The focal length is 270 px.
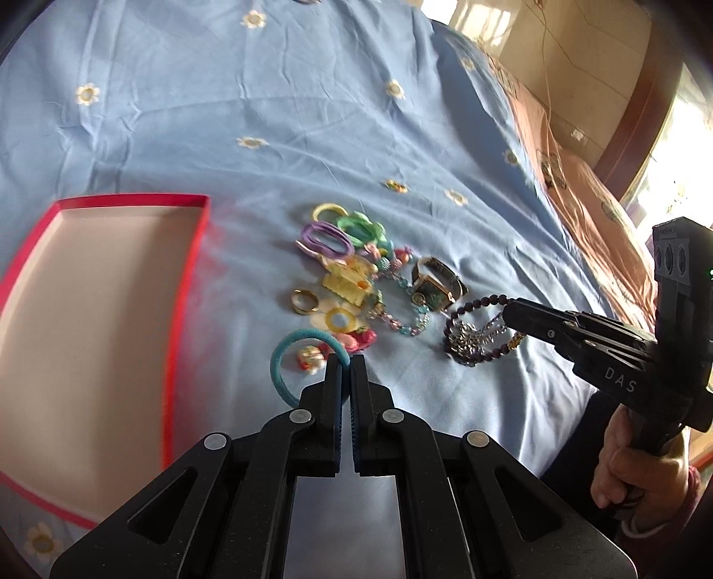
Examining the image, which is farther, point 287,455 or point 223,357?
point 223,357

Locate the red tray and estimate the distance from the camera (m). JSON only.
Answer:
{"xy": [184, 283], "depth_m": 0.172}

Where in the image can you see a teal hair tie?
(281, 351)

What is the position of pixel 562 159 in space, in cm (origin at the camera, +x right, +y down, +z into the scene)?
(92.6, -56.7, 78.2)

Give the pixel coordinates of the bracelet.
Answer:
(472, 307)

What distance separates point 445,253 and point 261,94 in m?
0.40

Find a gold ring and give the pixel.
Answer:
(304, 302)

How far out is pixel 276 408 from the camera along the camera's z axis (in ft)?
0.51

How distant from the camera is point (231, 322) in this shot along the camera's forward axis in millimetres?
189

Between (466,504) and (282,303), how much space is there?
0.18 meters

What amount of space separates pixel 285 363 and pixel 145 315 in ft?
0.38

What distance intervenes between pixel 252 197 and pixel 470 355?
10.35 inches

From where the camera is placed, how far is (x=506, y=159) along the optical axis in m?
0.51

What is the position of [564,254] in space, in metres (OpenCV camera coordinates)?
(0.504, -0.088, 0.476)

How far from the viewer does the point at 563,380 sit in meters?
0.22

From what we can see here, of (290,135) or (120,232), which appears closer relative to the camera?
(120,232)

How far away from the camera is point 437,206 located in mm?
349

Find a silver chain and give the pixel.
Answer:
(472, 338)

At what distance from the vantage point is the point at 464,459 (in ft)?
0.20

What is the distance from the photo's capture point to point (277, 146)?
0.35m

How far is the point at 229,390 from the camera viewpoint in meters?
0.15
